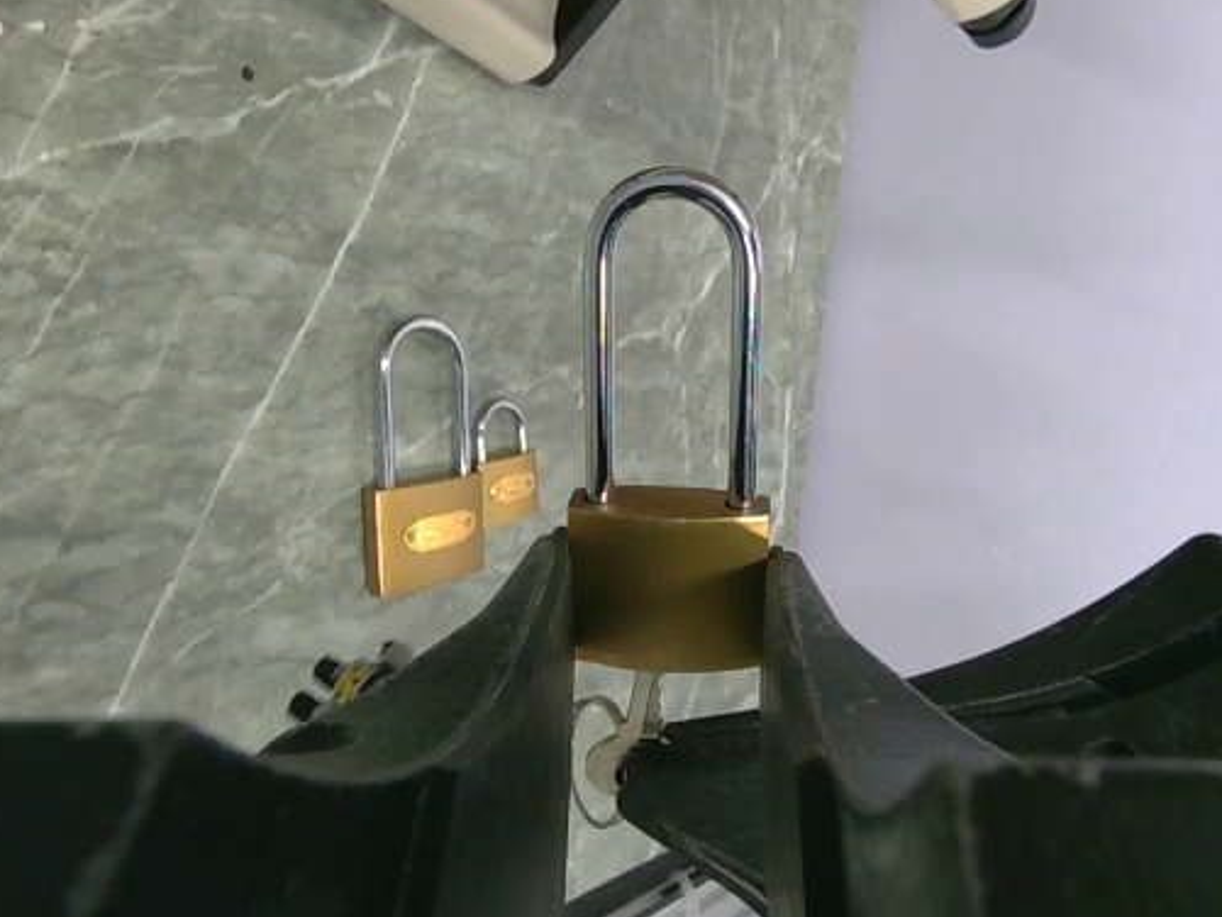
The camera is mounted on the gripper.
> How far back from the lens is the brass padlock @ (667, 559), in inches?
about 5.4 in
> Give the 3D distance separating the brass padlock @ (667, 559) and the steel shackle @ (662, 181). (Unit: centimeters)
about 5.2 cm
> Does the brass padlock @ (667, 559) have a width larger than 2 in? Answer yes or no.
no
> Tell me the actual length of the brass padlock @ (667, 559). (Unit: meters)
about 0.070 m
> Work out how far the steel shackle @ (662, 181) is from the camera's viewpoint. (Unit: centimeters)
about 12.2 cm
